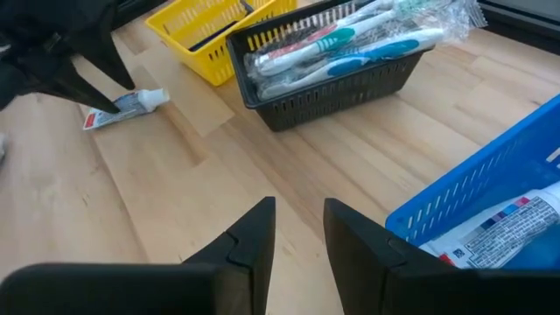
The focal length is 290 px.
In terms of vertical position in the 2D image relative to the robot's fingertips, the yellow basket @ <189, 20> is further up.
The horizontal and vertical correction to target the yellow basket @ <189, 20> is 121 mm to the left and 94 mm up.
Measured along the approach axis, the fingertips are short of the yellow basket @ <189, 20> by 295 mm.
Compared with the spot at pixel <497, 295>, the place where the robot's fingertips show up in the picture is higher.
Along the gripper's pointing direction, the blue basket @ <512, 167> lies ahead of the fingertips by 83 mm.
